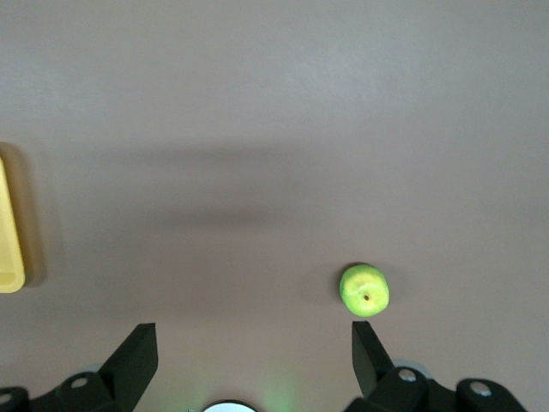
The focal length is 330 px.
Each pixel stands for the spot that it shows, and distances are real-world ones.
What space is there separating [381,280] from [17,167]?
24.73 inches

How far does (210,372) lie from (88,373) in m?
0.618

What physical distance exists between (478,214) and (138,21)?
0.608 m

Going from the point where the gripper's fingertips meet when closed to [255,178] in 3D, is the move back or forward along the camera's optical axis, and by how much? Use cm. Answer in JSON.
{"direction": "forward", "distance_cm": 37.7}

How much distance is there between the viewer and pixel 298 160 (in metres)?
0.529

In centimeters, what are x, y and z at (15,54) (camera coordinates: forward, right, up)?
(49.7, -39.5, 23.1)

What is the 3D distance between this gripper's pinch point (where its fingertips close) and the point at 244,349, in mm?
523

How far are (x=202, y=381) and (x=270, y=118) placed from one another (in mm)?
531

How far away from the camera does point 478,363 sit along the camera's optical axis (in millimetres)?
630

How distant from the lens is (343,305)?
0.604 metres

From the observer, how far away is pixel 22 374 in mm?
676

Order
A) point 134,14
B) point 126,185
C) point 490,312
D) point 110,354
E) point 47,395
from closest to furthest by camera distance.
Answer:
1. point 47,395
2. point 134,14
3. point 126,185
4. point 490,312
5. point 110,354

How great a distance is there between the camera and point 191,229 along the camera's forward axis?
57.0 centimetres

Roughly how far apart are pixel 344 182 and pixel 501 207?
26.2 centimetres

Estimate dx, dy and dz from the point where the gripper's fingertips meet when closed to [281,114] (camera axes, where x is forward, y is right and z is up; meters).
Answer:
(0.346, 0.019, 0.202)

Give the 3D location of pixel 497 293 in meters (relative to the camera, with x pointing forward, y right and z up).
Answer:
(0.585, 0.392, -0.153)

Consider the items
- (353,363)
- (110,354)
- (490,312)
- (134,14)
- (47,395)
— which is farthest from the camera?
(110,354)

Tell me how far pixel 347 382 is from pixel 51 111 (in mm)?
717

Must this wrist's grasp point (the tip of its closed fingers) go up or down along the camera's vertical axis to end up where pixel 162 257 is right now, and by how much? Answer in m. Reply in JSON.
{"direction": "down", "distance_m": 0.030}

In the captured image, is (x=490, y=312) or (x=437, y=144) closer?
(x=437, y=144)

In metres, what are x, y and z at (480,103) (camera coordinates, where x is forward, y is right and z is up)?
(0.495, 0.307, 0.156)

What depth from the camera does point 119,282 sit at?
0.605m

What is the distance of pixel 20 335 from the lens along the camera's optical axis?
64.7 centimetres

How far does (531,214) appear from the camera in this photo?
0.541 m

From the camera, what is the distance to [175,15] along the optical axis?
47.5cm

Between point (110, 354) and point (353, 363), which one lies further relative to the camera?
point (110, 354)

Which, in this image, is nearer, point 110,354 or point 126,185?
point 126,185
